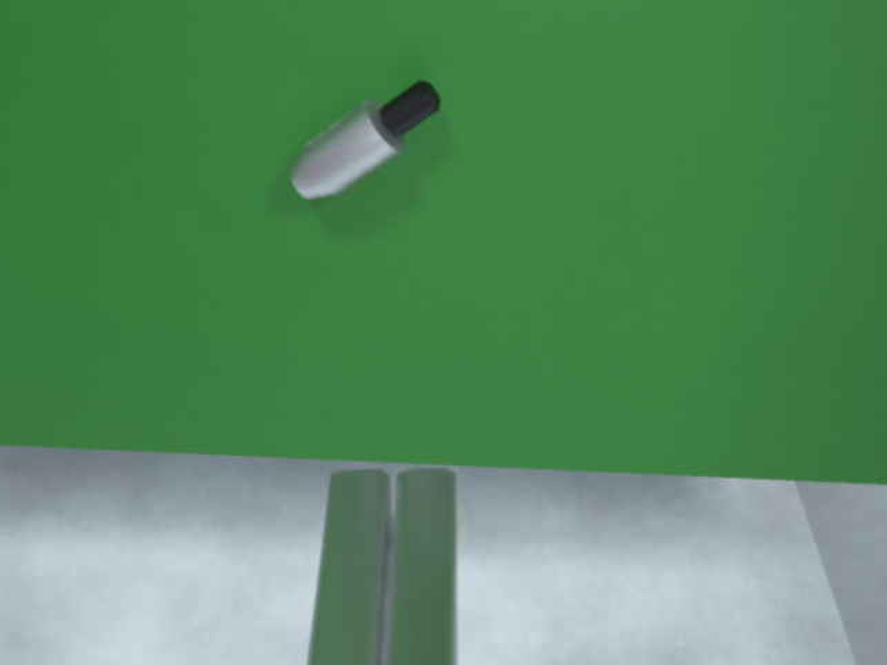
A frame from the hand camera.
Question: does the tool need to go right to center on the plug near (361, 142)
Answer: no

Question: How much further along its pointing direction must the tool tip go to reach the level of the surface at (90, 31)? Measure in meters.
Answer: about 0.115 meters

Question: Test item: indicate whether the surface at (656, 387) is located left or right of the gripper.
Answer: right

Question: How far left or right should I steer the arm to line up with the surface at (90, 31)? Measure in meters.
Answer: left by 0.074 meters

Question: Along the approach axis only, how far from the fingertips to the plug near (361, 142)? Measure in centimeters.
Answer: about 10.0 centimeters

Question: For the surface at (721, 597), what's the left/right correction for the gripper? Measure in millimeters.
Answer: right by 163 millimeters

